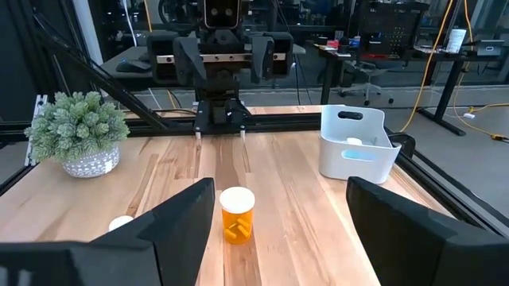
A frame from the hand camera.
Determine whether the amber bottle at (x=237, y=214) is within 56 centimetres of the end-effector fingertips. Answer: yep
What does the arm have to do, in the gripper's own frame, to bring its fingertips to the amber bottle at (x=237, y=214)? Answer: left by 4.0 centimetres, then down by 14.0 centimetres, then forward by 17.3 centimetres
